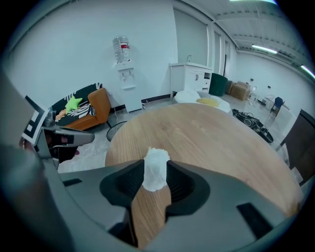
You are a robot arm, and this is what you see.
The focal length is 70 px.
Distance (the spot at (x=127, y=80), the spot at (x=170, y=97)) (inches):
43.8
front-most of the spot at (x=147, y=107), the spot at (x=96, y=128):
spot at (x=96, y=128)
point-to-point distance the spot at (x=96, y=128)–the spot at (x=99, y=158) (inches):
25.3
